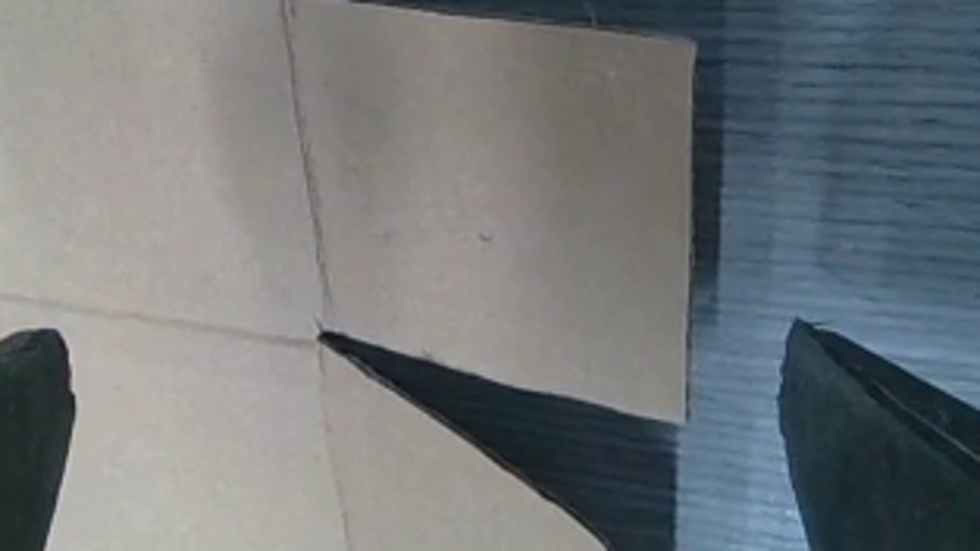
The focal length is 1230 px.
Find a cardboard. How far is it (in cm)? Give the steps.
Location: (499, 164)
Endpoints: (311, 186), (690, 231)
Size in the image = √((690 - 311)² + (231 - 186)²) = 382 px
Physical size ≈ 5.5 cm
Depth = focal length × physical size / size in the image = 1230 × 5.5 / 382 = 17.7 cm
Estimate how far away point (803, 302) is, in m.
0.163
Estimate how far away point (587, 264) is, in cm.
16.7
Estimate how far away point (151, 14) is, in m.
0.177
